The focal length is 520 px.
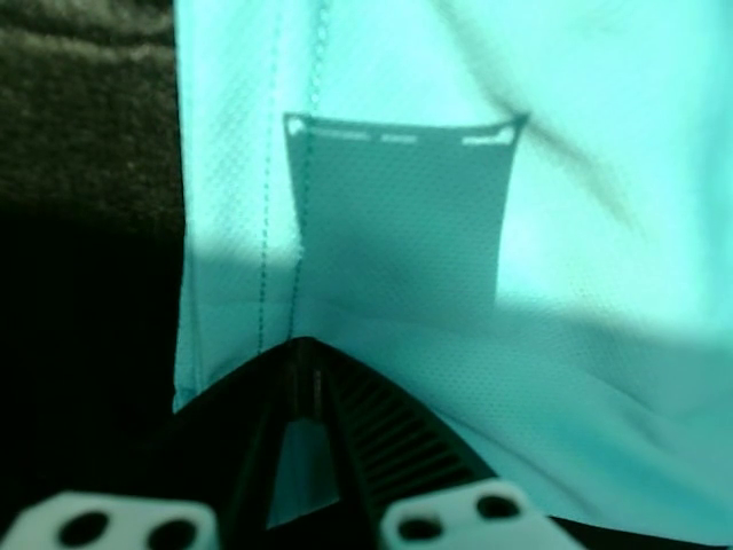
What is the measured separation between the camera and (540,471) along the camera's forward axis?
0.141 meters

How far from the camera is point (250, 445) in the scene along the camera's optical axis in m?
0.088

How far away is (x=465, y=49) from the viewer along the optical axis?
0.104m

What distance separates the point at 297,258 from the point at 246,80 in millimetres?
39

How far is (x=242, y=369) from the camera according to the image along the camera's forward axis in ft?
0.369

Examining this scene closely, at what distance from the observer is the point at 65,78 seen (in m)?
0.098

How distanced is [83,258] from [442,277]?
0.266 ft

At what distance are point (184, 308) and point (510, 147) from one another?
0.267ft

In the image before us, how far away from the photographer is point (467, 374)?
0.131 metres

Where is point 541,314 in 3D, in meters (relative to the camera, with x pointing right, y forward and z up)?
(0.046, 0.129, -0.012)

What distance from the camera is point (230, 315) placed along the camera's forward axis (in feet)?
0.397

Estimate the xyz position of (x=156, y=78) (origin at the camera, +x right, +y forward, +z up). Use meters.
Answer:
(-0.037, 0.099, 0.036)

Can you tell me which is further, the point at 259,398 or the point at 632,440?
the point at 632,440

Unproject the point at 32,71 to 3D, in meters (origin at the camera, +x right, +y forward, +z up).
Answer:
(-0.060, 0.097, 0.036)

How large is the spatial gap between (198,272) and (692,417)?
136mm

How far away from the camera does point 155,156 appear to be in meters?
0.106

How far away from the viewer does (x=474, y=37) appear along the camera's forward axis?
103 mm

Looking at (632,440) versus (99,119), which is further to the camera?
(632,440)

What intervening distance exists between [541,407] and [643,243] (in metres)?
0.048

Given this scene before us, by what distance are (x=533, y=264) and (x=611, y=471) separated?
0.069 meters
